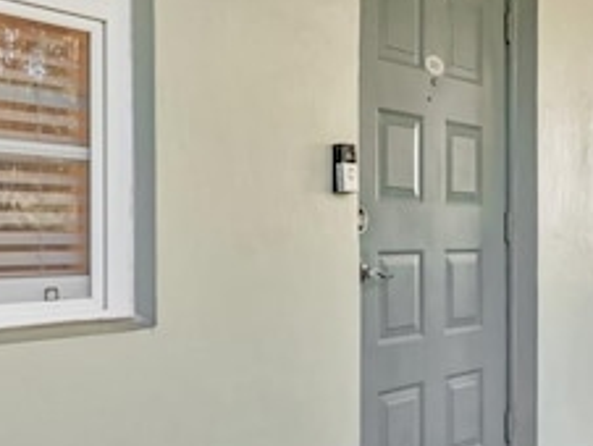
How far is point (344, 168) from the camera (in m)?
2.010
